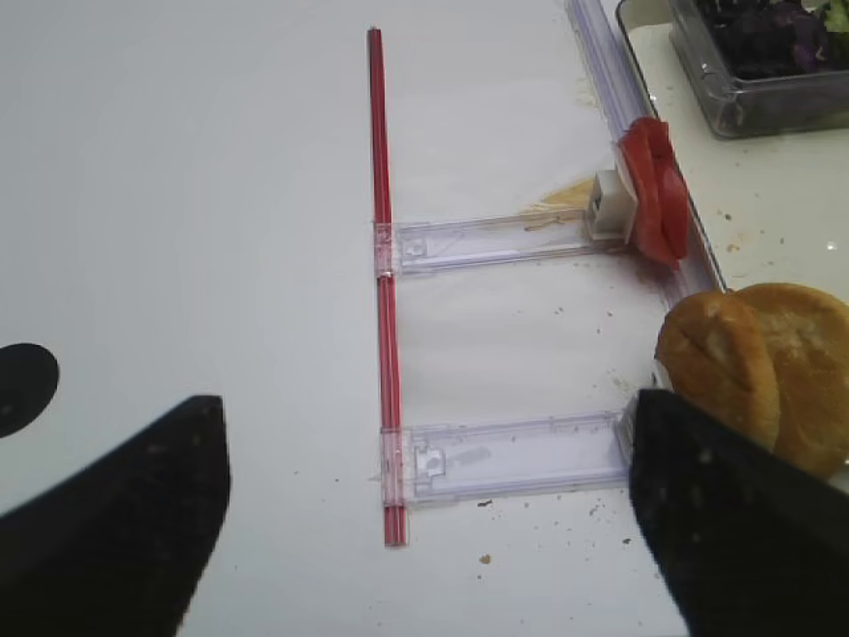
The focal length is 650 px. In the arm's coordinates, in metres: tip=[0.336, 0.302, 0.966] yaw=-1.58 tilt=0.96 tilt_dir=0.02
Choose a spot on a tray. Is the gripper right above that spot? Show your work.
Tray: pixel (776, 199)
Going straight down, the gripper lands at: (445, 607)
Gap right in the image: about 0.211 m
Gap up in the image: about 0.222 m
Image right, in the arm's axes = (cos(yaw), sin(yaw)) = (cos(-1.58), sin(-1.58)) = (-0.009, -1.000)
Image up, in the arm's axes = (-sin(yaw), cos(yaw)) = (1.000, -0.009)
Move = gap right * image right + gap up * image up = 0.211 * (-0.009, -1.000) + 0.222 * (1.000, -0.009) = (0.220, -0.213) m
Target = tip + move = (0.336, 0.302) + (0.220, -0.213) = (0.556, 0.089) m
Length of the move = sqrt(0.220^2 + (-0.213)^2) = 0.306 m
Lined up (within 0.02 m)? 0.306 >= 0.02, so no
